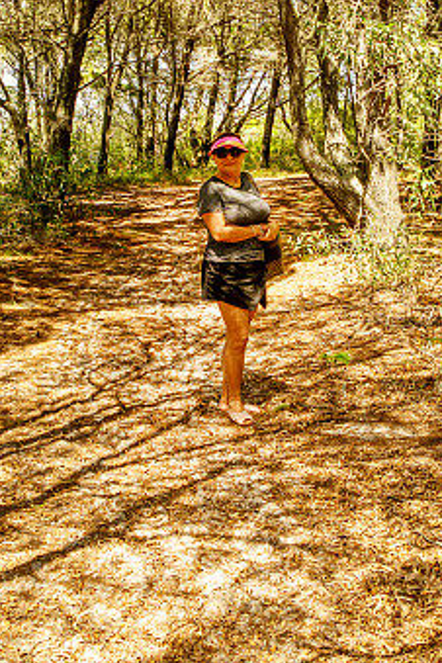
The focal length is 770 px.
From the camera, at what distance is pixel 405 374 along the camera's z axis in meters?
6.05

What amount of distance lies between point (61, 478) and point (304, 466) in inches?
59.0

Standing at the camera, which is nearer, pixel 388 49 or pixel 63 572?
pixel 63 572

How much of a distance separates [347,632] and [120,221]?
10723 mm

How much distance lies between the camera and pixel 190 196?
54.3ft

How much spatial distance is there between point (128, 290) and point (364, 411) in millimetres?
4507

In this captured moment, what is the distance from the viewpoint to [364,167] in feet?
31.9

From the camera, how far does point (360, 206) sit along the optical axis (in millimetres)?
8413

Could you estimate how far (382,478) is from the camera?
467 centimetres

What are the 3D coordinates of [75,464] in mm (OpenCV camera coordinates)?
(-924, 809, 5230)

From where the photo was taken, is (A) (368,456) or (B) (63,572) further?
(A) (368,456)

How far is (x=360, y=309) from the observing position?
772 cm

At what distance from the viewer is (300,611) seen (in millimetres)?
3668

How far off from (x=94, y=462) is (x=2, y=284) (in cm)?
473

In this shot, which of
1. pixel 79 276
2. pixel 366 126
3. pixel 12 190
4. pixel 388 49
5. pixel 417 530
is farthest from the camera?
pixel 12 190

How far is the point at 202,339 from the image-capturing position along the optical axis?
7742 mm

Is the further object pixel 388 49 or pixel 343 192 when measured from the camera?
pixel 343 192

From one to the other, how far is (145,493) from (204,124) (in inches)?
1097

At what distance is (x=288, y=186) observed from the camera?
16.6 metres

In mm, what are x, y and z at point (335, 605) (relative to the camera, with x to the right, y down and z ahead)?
(518, 1181, 3675)

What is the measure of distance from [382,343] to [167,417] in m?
2.04

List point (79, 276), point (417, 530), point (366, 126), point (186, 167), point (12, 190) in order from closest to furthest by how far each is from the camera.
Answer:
point (417, 530) → point (366, 126) → point (79, 276) → point (12, 190) → point (186, 167)

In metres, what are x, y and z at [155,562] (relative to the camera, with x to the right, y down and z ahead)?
(-0.32, 1.11, 4.13)
